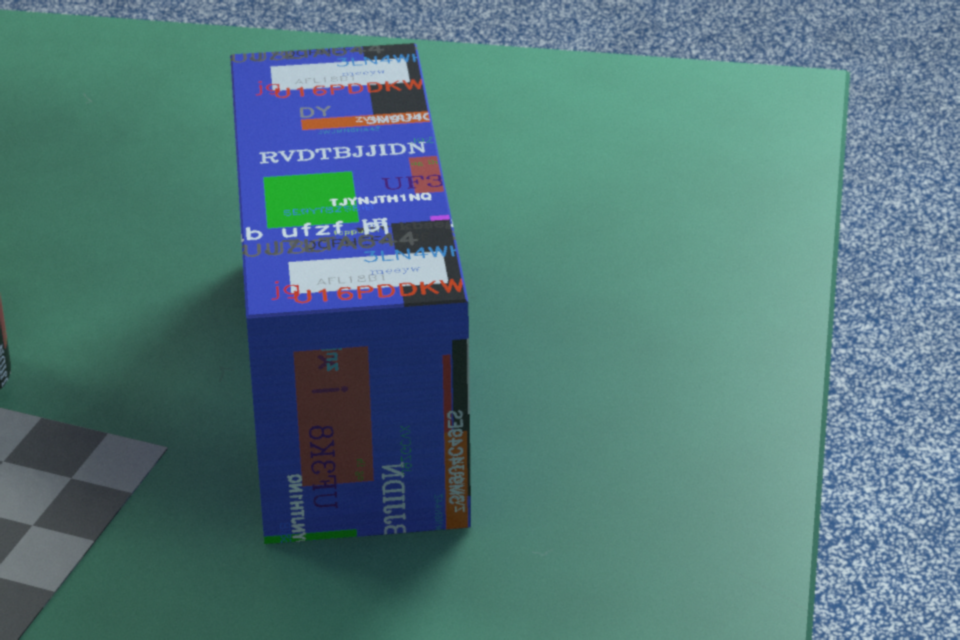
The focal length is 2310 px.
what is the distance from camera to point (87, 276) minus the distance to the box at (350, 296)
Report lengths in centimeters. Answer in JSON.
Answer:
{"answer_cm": 17.5}
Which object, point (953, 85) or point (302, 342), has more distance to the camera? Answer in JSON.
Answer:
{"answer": "point (953, 85)"}
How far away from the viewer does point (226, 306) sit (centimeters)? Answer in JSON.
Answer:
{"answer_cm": 86.9}
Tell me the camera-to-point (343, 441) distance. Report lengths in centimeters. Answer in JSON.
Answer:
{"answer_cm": 73.5}
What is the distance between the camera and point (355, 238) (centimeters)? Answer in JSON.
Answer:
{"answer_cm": 73.8}
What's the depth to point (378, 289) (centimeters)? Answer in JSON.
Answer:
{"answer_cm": 71.4}
